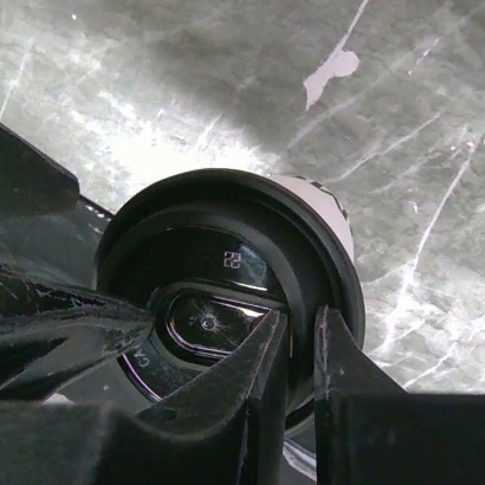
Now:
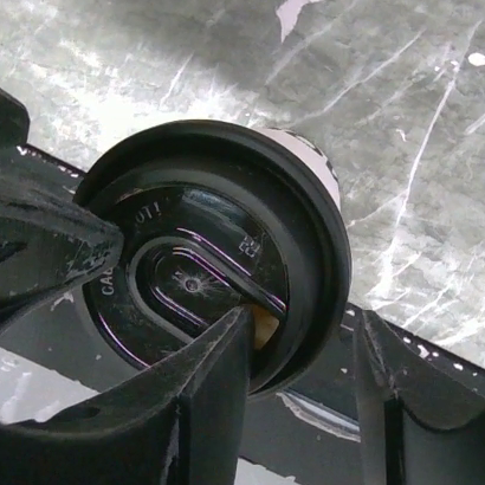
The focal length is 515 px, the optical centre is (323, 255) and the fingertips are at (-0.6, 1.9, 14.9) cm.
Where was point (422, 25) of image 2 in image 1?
[442, 106]
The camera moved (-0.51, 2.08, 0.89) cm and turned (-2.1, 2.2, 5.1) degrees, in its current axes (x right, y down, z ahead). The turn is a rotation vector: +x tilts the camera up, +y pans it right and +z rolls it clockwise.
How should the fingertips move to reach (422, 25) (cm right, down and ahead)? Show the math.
Match in image 1: (442, 106)
Lens distortion: small
With the camera's turn undone = (442, 106) rotated by (2.1, -2.2, -5.1) degrees = (408, 77)
Parallax in y = 77 - 25 = 52 px
Pixels from centre = 77 - 255 = -178 px
Depth = (focal length · move down - pixels from centre · move ahead) / parallax = (515 · 2.08 - (-178) · 0.89) / 52 = (1071.2 - (-158.42)) / 52 = 1229.62 / 52 = 23.6 cm
Right of the camera = (x - centre x) · depth / focal length = (422 - 323) · 23.6 / 515 = 4.5 cm
Down from the camera = (y - centre y) · depth / focal length = (25 - 255) · 23.6 / 515 = -10.5 cm
From the fingertips = (right, down, depth) - fingertips = (4.5, -10.5, 23.6) - (-0.6, 1.9, 14.9) = (5.1, -12.4, 8.7) cm
Between the fingers? no
